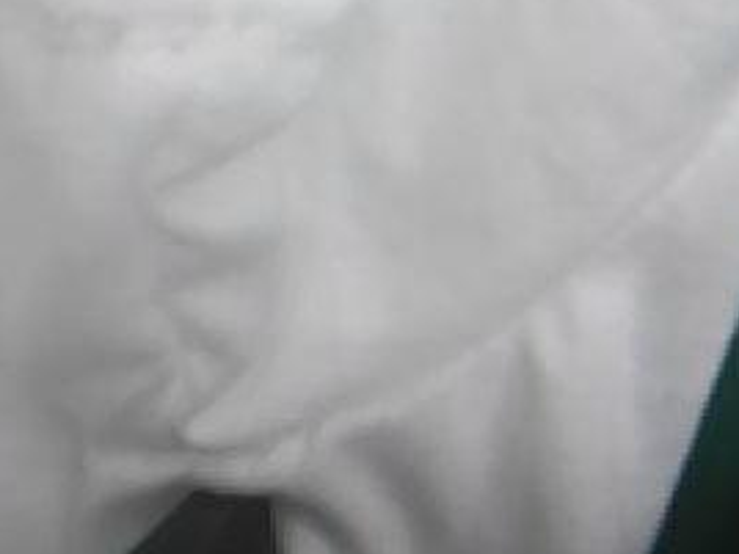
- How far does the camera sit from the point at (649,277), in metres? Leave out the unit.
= 0.115
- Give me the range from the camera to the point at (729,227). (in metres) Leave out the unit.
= 0.113
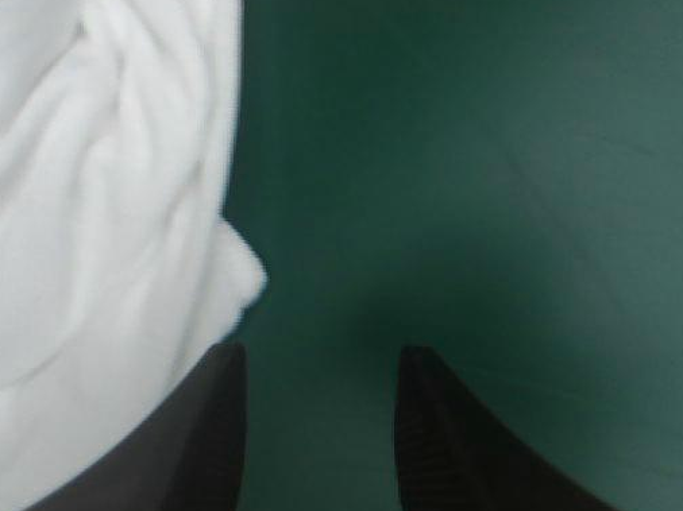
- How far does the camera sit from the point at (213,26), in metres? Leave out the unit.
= 0.180
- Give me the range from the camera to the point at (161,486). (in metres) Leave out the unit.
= 0.075
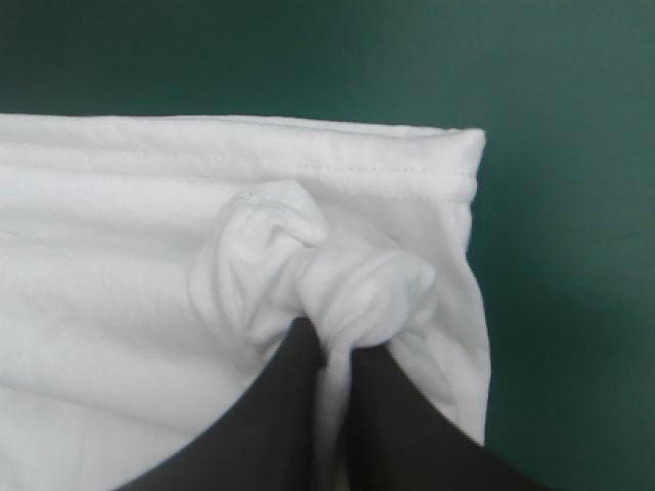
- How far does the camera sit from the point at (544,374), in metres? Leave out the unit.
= 0.144
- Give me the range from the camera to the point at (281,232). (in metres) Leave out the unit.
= 0.132
